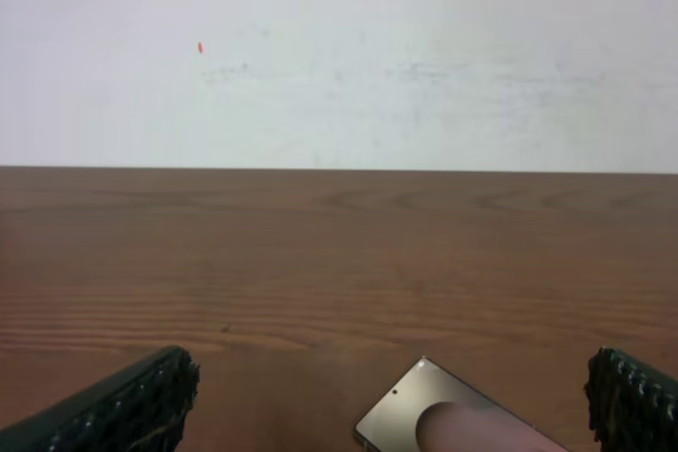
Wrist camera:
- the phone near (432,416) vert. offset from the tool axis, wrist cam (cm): 15 down
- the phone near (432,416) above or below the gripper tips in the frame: below
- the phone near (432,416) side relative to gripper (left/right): right
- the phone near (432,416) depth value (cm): 26
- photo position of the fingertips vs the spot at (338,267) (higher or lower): lower
